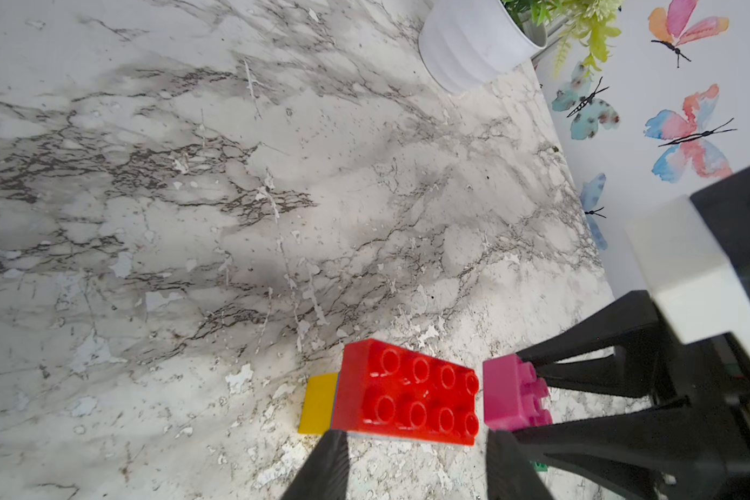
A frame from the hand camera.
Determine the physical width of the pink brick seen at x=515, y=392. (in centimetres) 3.0 cm
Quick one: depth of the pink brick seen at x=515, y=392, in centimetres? 16.1 cm, roughly.
